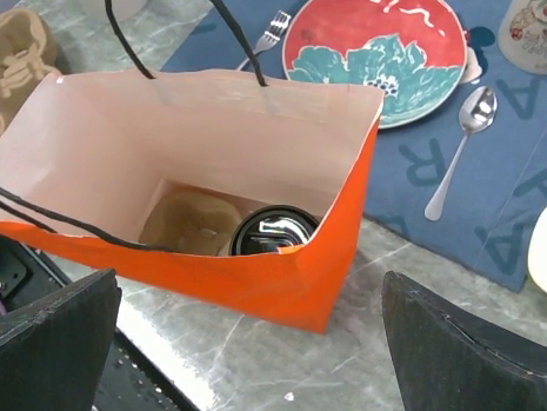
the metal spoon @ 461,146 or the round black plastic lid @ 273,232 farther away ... the metal spoon
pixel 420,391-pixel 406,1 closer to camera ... pixel 420,391
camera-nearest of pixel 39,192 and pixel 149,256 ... pixel 149,256
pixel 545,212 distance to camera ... 0.454 m
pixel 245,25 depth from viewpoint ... 0.629 m
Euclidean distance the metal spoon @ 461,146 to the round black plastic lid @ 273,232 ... 0.267 m
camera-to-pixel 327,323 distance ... 0.486 m
